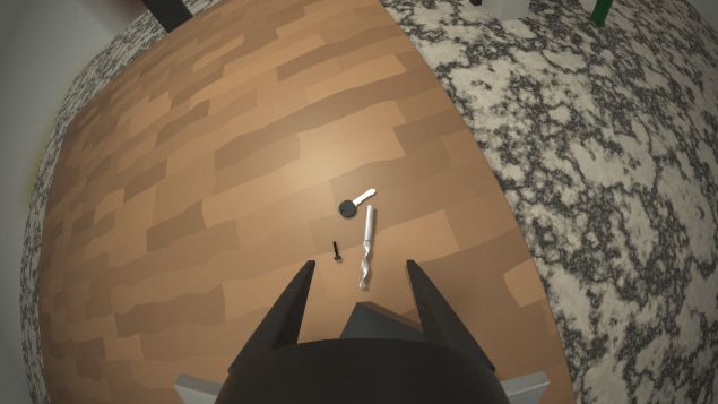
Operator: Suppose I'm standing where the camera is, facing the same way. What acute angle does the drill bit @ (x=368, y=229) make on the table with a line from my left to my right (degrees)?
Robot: about 84 deg
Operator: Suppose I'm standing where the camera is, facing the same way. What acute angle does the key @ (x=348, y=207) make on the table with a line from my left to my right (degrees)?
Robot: about 42 deg
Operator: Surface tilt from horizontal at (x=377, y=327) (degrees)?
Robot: about 0 deg
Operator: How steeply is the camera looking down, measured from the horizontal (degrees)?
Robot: about 67 deg
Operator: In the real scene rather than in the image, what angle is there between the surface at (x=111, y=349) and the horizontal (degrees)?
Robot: about 0 deg
